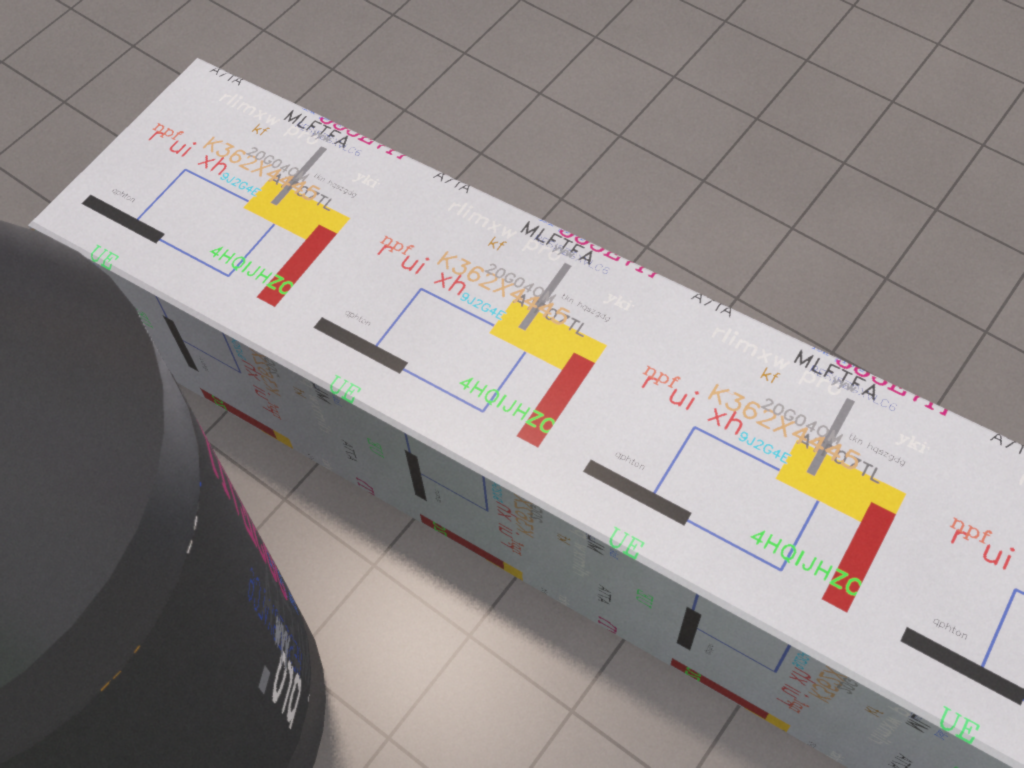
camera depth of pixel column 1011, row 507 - 17.7 cm
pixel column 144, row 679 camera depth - 12.7 cm
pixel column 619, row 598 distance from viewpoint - 19.3 cm
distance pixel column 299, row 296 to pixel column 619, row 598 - 7.3 cm
